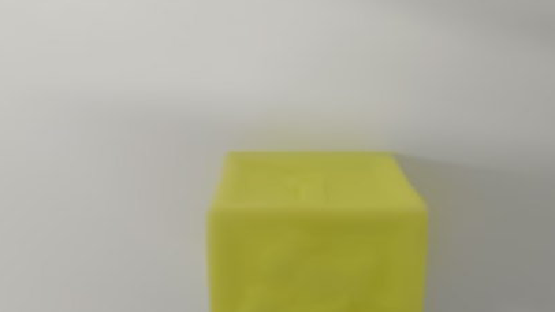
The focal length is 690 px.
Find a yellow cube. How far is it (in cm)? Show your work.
Location: (319, 231)
Edge pixels: (209, 277), (424, 277)
Size in the image = 424 - 209 = 215 px
True size ~ 5.3 cm
Distance = focal length * true size / size in the image = 690 * 5.3 / 215 = 17.0 cm
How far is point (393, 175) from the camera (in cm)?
19.1
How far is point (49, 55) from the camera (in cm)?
20.6
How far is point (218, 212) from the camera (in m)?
0.166
